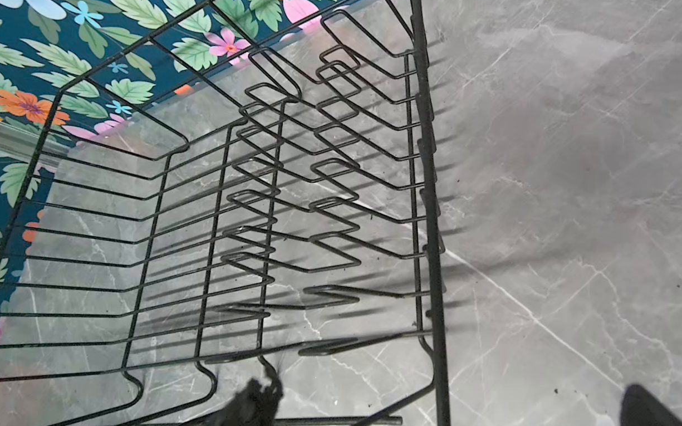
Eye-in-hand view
how far is point (499, 54) from point (588, 257) in real life
Report lengths in meters. Just the number. 0.174
please estimate depth for point (496, 414)
Report lengths in meters. Just the number. 0.224
Which one is closer to the lens, point (499, 54) or point (241, 147), in this image? point (499, 54)
